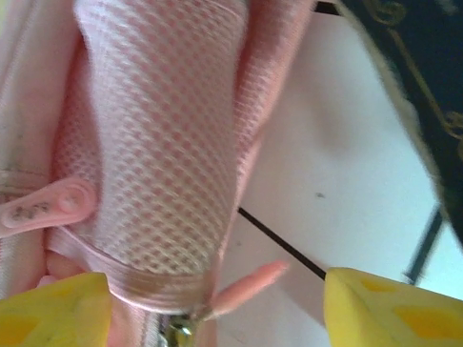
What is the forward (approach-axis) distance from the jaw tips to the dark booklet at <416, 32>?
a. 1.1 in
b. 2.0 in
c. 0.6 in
a
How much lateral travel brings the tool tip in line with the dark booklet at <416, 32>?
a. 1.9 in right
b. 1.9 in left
a
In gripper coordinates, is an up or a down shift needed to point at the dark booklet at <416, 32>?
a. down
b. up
b
